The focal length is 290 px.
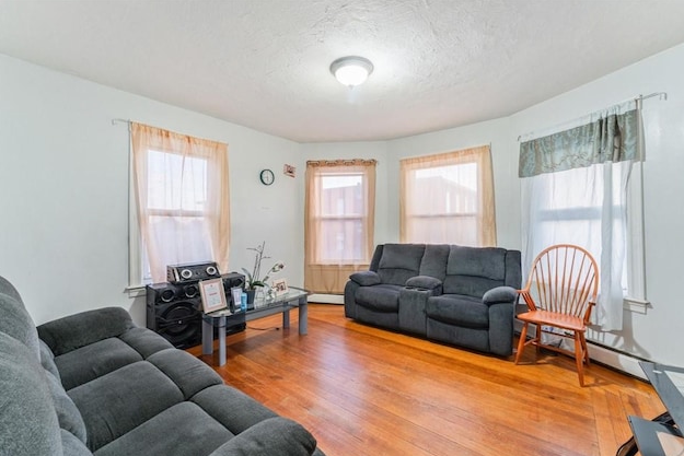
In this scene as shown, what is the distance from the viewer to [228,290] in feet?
10.4

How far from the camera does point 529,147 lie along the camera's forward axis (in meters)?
3.21

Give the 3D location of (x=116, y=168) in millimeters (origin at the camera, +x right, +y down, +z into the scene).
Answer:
(-2139, -560, 2778)

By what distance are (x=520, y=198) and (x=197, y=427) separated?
3.62m

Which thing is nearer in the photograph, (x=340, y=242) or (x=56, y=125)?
(x=56, y=125)

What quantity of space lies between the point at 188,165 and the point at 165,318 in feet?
5.36

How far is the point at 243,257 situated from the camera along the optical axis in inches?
151

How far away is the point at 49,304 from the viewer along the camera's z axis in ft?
7.91

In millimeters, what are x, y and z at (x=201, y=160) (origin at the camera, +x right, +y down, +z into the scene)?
(-1620, -784, 3384)

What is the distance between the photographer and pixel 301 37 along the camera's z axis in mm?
1992

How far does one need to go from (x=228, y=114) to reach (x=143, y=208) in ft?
4.57

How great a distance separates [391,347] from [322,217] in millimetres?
2224

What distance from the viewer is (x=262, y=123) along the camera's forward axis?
3.71 m

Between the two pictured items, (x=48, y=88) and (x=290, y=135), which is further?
(x=290, y=135)

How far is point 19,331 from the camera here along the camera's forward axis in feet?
3.73

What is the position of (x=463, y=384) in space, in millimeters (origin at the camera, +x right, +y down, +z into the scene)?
(938, 1210, 2256)

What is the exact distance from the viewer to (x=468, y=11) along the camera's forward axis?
1753mm

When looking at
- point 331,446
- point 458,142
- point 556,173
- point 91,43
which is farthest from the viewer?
point 458,142

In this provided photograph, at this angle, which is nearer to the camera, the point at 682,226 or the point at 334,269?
the point at 682,226

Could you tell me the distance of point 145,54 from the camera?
2194 mm

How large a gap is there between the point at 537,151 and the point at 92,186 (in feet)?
14.4

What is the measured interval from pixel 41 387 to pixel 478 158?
4048mm

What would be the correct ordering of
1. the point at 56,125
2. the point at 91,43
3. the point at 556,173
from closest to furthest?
the point at 91,43 < the point at 56,125 < the point at 556,173
